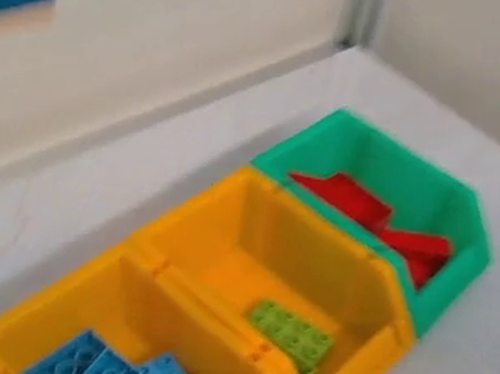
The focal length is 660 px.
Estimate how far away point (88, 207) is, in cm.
55.4
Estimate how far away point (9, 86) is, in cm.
54.0
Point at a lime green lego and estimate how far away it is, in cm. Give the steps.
Position in the image: (291, 334)
Endpoints: (263, 299), (321, 362)
Span in the image = sqrt((321 - 263)^2 + (362 - 299)^2) = 86 px
Physical span ≈ 6.7 cm
Depth = focal length * physical span / span in the image = 660 * 6.7 / 86 = 51.4 cm
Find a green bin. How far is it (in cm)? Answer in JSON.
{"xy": [455, 275], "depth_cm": 52.1}
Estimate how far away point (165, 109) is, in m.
0.676
